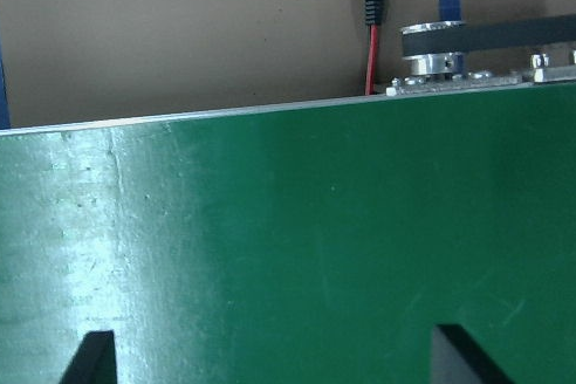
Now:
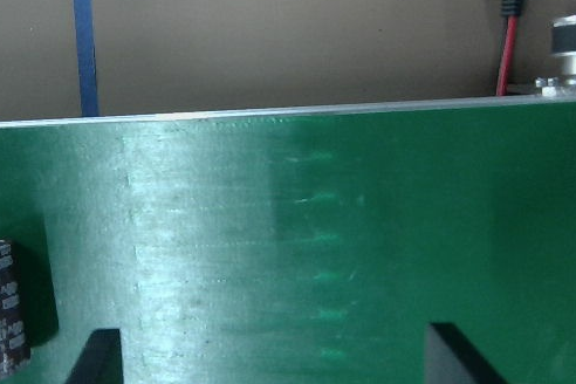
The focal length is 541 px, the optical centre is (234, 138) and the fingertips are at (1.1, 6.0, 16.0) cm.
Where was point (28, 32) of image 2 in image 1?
out of view
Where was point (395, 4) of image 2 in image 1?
[276, 15]
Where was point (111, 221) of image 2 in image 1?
[40, 227]
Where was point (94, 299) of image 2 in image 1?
[33, 300]
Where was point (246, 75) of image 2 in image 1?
[148, 84]
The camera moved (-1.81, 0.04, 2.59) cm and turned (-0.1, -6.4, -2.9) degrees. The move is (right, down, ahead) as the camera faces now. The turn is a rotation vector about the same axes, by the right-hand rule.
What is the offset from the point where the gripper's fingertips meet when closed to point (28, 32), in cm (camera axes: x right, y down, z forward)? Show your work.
Same point in image 1: out of view, so can't triangulate
Depth ≈ 29.7 cm
Right of the camera = (x - centre x) · depth / focal length = (28 - 234) · 29.7 / 541 = -11.3 cm
Down from the camera = (y - centre y) · depth / focal length = (32 - 138) · 29.7 / 541 = -5.8 cm
From the fingertips = (right, down, depth) - fingertips = (-11.3, -5.8, 29.7) - (1.1, 6.0, 16.0) = (-12.4, -11.8, 13.7) cm
Between the fingers? no
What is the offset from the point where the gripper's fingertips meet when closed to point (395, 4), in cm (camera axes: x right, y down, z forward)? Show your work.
Same point in image 1: (276, 15)
Lens distortion: small
Corrected for the turn = (276, 15) rotated by (0.1, 6.4, 2.9) degrees = (344, 16)
Parallax in x = 344 - 395 = -51 px
Pixels from centre = 344 - 234 = 110 px
Depth = (focal length · move right - pixels from centre · move ahead) / parallax = (541 · (-1.81) - 110 · 2.59) / (-51) = (-979.21 - 284.9) / (-51) = -1264.11 / (-51) = 24.8 cm
Right of the camera = (x - centre x) · depth / focal length = (395 - 234) · 24.8 / 541 = 7.4 cm
Down from the camera = (y - centre y) · depth / focal length = (4 - 138) · 24.8 / 541 = -6.1 cm
From the fingertips = (right, down, depth) - fingertips = (7.4, -6.1, 24.8) - (1.1, 6.0, 16.0) = (6.3, -12.1, 8.8) cm
Between the fingers? no
